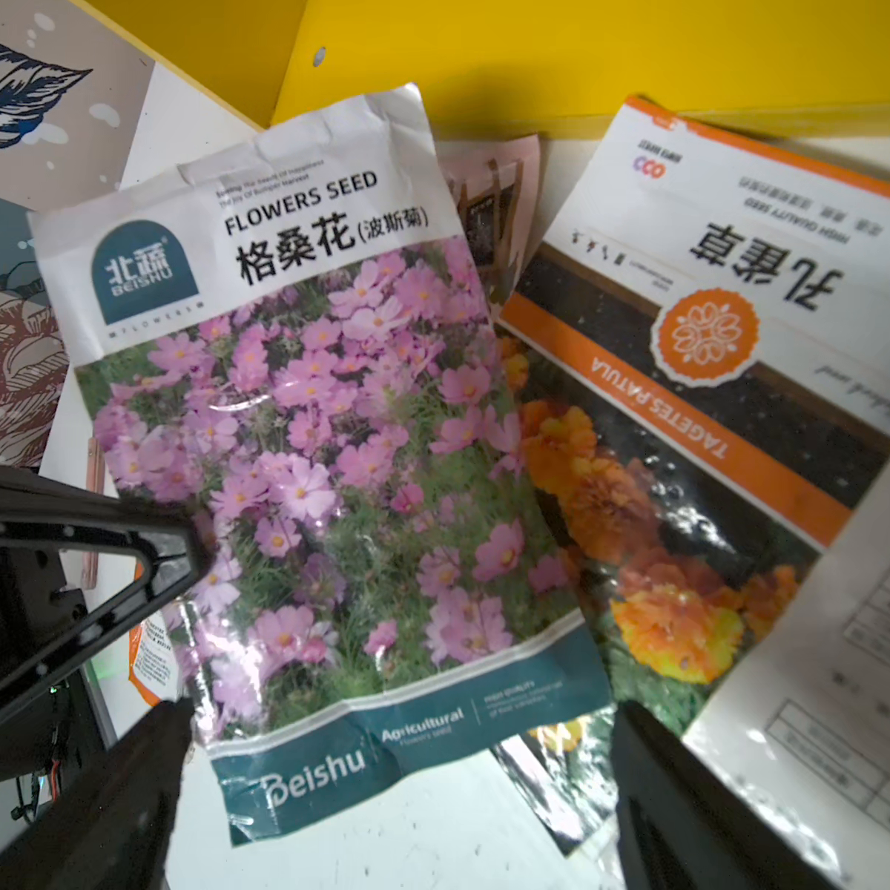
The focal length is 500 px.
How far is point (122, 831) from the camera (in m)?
0.081
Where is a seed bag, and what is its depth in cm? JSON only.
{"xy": [268, 298], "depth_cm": 13.5}
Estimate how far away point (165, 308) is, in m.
0.135
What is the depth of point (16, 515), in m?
0.125
